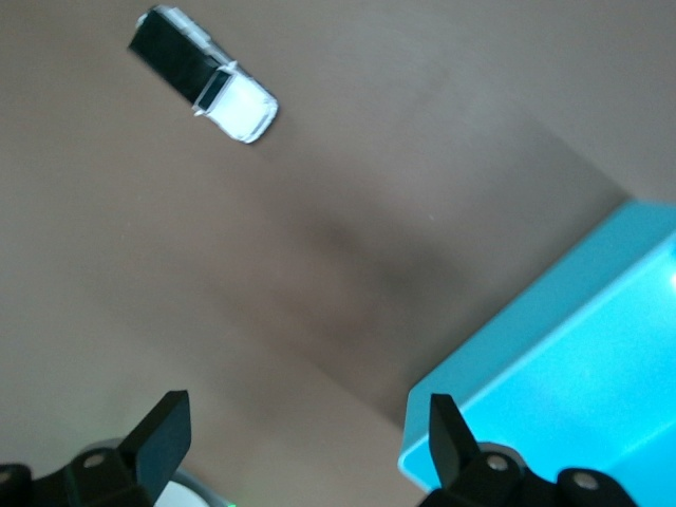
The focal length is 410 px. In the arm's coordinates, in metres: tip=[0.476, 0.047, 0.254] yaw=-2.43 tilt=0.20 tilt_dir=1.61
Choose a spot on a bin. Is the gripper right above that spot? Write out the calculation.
Bin: at (559, 360)
Where the gripper would land: (360, 245)
Offset right in the image ≈ 0.207 m
Offset up in the image ≈ -0.119 m
Image right, in the arm's axes = (cos(yaw), sin(yaw)) = (cos(-2.43), sin(-2.43)) = (-0.757, -0.653)
Image up, in the arm's axes = (-sin(yaw), cos(yaw)) = (0.653, -0.757)
Move = offset right · image right + offset up · image up = 0.207 · (-0.757, -0.653) + (-0.119) · (0.653, -0.757) = (-0.234, -0.045) m
New position = tip + move = (0.476, 0.047) + (-0.234, -0.045) = (0.242, 0.002) m
Distance to move = √((-0.234)² + (-0.045)²) = 0.238 m
Lined up (within 0.02 m)? 0.238 ≥ 0.02, so no
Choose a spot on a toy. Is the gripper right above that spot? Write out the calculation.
Toy: at (205, 76)
Where the gripper would land: (360, 245)
Offset right in the image ≈ -0.128 m
Offset up in the image ≈ 0.154 m
Image right, in the arm's axes = (cos(yaw), sin(yaw)) = (cos(-2.43), sin(-2.43)) = (-0.757, -0.653)
Image up, in the arm's axes = (-sin(yaw), cos(yaw)) = (0.653, -0.757)
Move = offset right · image right + offset up · image up = -0.128 · (-0.757, -0.653) + 0.154 · (0.653, -0.757) = (0.197, -0.033) m
New position = tip + move = (0.476, 0.047) + (0.197, -0.033) = (0.673, 0.014) m
Distance to move = √(0.197² + (-0.033)²) = 0.200 m
Lined up (within 0.02 m)? 0.200 ≥ 0.02, so no
